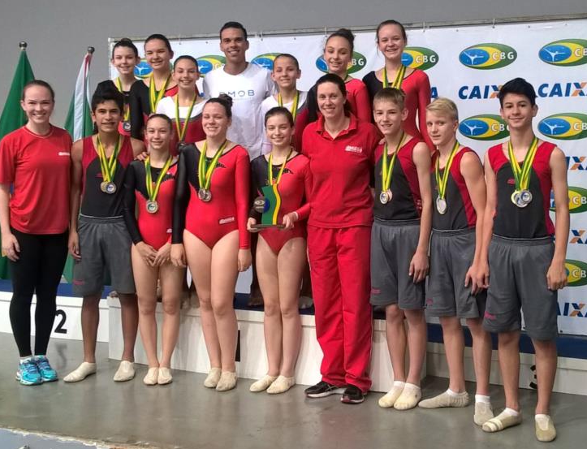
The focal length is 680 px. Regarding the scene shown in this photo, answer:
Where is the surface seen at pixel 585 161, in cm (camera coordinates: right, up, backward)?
(199, 43, -466)

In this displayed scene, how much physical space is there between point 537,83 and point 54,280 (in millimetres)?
3410

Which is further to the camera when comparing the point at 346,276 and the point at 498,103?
the point at 498,103

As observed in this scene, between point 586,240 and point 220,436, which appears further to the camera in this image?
point 586,240

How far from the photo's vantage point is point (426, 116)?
10.8ft

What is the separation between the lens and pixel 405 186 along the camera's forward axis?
3.40 m

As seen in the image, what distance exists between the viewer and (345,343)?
360 cm

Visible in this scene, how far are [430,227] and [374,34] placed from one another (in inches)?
88.8

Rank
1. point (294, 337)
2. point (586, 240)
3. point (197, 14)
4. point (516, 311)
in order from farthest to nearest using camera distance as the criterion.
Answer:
point (197, 14), point (586, 240), point (294, 337), point (516, 311)

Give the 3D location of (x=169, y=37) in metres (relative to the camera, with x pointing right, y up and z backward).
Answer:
(-1.03, 1.54, -5.63)

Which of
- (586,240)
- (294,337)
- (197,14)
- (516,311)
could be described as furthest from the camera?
(197,14)

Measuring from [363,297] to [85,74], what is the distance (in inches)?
138

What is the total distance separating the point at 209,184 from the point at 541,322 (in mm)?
1799

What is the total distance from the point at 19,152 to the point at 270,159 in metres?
1.39

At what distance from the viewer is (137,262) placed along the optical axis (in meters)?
3.82

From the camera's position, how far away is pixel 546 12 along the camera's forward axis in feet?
17.4

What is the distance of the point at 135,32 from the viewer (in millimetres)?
6779

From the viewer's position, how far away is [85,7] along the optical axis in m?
7.05

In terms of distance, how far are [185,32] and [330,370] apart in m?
4.07

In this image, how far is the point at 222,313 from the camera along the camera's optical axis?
3.77m

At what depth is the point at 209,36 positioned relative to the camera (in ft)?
18.2

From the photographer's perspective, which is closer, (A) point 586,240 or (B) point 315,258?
(B) point 315,258

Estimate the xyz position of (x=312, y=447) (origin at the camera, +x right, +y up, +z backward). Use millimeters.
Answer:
(82, -976, -3004)
